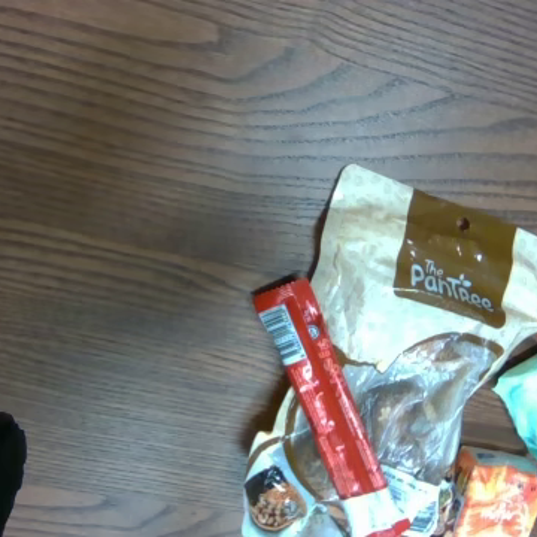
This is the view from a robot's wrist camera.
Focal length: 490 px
- Which is nearer the gripper: the orange carton located at (497, 507), or the red stick pack located at (288, 306)? Return JSON.
- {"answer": "red stick pack"}
